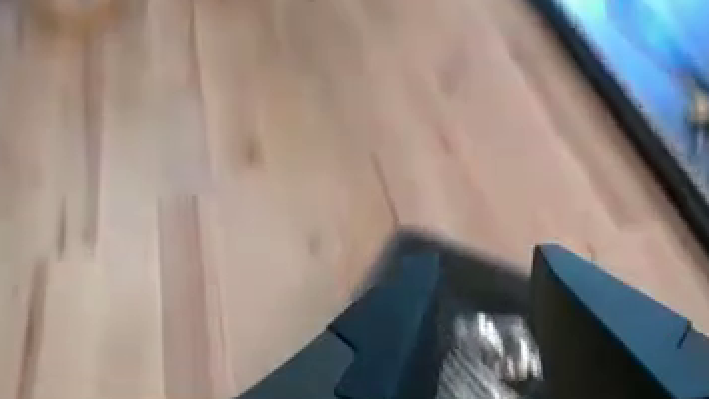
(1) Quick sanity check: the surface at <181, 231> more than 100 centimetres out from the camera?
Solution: No
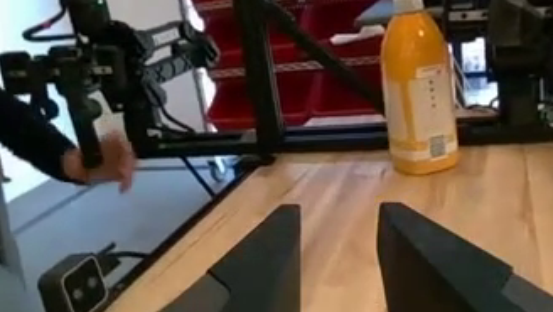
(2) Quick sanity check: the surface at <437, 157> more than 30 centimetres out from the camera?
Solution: Yes
